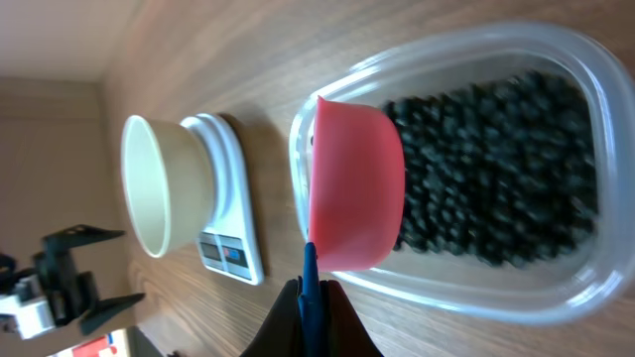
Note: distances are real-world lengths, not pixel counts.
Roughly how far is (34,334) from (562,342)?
48.3 centimetres

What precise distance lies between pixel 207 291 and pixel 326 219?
19.52 inches

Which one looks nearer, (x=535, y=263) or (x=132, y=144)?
(x=535, y=263)

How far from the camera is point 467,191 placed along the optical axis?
168mm

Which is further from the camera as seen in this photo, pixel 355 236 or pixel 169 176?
pixel 169 176

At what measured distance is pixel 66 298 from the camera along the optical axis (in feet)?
1.37

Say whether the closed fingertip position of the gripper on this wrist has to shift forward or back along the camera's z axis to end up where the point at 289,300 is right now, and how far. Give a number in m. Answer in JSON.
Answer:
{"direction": "back", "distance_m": 0.018}

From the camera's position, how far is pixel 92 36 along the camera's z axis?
2.269 feet

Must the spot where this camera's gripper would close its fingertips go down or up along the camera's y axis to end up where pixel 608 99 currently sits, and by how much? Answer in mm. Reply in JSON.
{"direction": "up", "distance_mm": 59}

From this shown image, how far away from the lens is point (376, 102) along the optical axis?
188mm

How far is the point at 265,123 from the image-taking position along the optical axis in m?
0.35

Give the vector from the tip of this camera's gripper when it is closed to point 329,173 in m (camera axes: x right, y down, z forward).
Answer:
(0.006, -0.037, 0.024)

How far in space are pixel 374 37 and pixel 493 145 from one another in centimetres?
12.7

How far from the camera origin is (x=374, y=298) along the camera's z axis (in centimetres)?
27.2

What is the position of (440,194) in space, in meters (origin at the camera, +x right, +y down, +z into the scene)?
(0.070, 0.009, 0.178)

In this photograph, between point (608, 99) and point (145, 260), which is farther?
point (145, 260)

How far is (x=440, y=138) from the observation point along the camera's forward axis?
0.17 metres

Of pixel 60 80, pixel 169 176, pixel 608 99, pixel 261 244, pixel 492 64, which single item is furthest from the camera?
pixel 60 80

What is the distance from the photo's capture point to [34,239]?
87.5 cm

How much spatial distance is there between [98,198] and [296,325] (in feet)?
3.67

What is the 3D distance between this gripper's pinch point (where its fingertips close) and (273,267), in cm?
29.9

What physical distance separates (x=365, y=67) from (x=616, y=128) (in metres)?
0.10

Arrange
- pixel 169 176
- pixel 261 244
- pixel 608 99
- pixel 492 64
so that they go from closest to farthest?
pixel 608 99, pixel 492 64, pixel 169 176, pixel 261 244

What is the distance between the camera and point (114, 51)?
0.77m

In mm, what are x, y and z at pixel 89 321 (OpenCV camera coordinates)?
(-292, 187, 414)

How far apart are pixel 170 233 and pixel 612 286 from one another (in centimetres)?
33.5

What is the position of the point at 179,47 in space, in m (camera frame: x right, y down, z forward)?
(-0.210, -0.203, 0.497)
